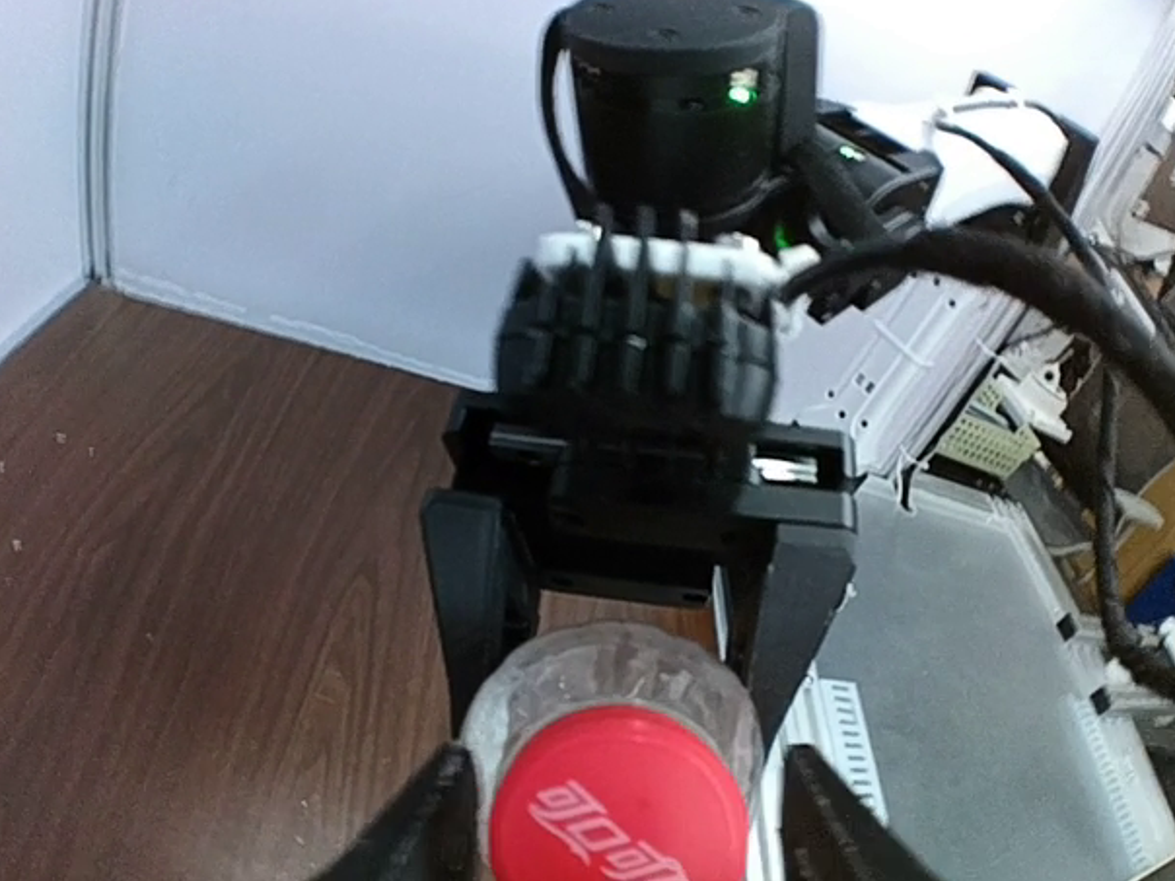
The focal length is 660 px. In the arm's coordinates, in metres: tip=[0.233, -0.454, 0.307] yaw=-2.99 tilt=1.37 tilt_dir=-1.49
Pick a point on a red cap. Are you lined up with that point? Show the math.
Red cap: pixel (615, 796)
Where the gripper would land if lowered straight down: below the picture
Offset right in the picture ≈ -0.011 m
Offset up in the picture ≈ -0.015 m, ignoring height (the point only appears above the landing spot because of the viewpoint)
Picture right, in the arm's axes = (cos(yaw), sin(yaw)) = (cos(-2.99), sin(-2.99)) = (-0.989, -0.151)
Picture up, in the arm's axes = (-sin(yaw), cos(yaw)) = (0.151, -0.989)
Move = offset right * picture right + offset up * picture up = -0.011 * (-0.989, -0.151) + (-0.015) * (0.151, -0.989) = (0.009, 0.016) m
Target = tip + move = (0.233, -0.454) + (0.009, 0.016) = (0.242, -0.438) m
Length of the move = sqrt(0.009^2 + 0.016^2) = 0.018 m
Lined up (within 0.02 m)? 0.018 < 0.02, so yes
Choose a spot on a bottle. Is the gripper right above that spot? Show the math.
Bottle: pixel (611, 738)
Where the gripper would land if lowered straight down: below the picture
Offset right in the picture ≈ -0.013 m
Offset up in the picture ≈ -0.010 m, ignoring height (the point only appears above the landing spot because of the viewpoint)
Picture right, in the arm's axes = (cos(yaw), sin(yaw)) = (cos(-2.99), sin(-2.99)) = (-0.989, -0.151)
Picture up, in the arm's axes = (-sin(yaw), cos(yaw)) = (0.151, -0.989)
Move = offset right * picture right + offset up * picture up = -0.013 * (-0.989, -0.151) + (-0.010) * (0.151, -0.989) = (0.011, 0.012) m
Target = tip + move = (0.233, -0.454) + (0.011, 0.012) = (0.244, -0.442) m
Length of the move = sqrt(0.011^2 + 0.012^2) = 0.016 m
Lined up (within 0.02 m)? 0.016 < 0.02, so yes
